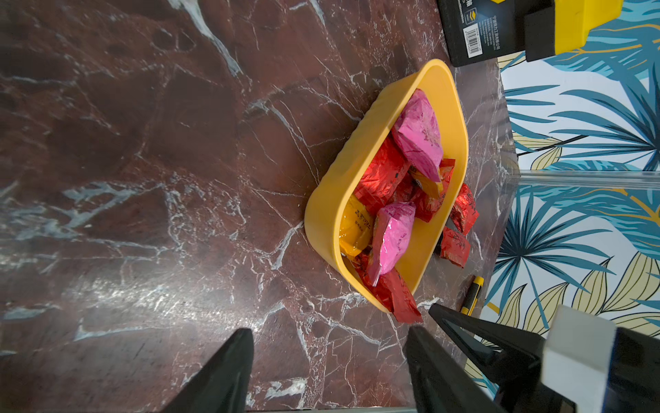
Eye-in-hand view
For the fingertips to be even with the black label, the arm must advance 34 cm.
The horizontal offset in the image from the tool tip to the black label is 21 cm right.
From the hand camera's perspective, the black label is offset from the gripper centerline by 15 cm up.
